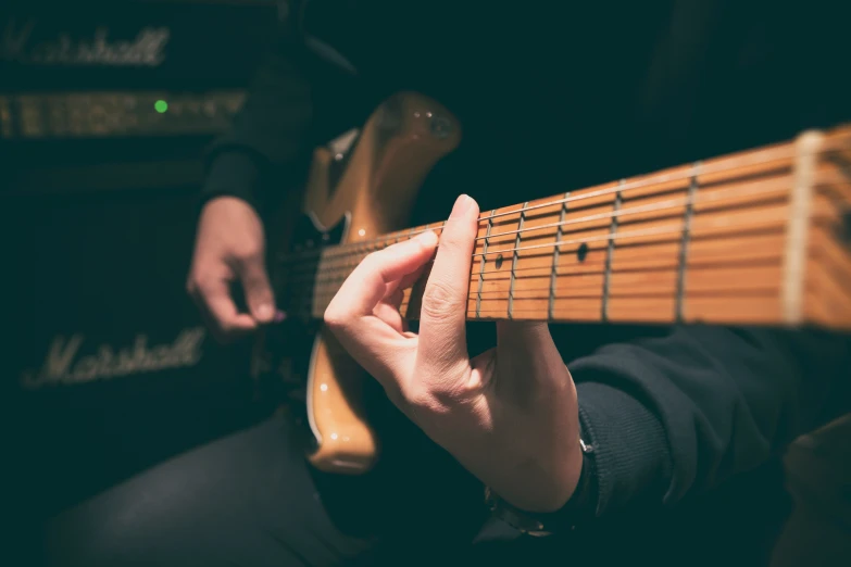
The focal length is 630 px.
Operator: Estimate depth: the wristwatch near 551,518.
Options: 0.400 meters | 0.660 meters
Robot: 0.400 meters
